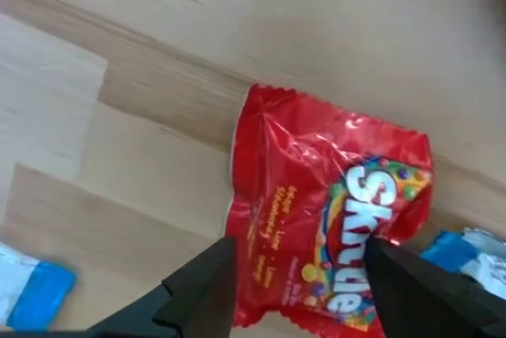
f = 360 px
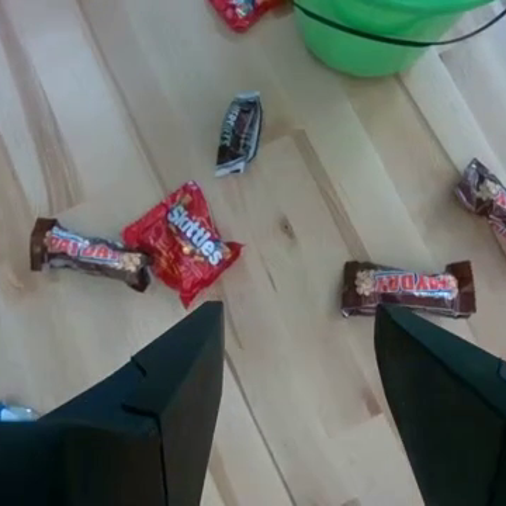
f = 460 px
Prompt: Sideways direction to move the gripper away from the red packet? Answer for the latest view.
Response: Right

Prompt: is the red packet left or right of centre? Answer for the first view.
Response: Right

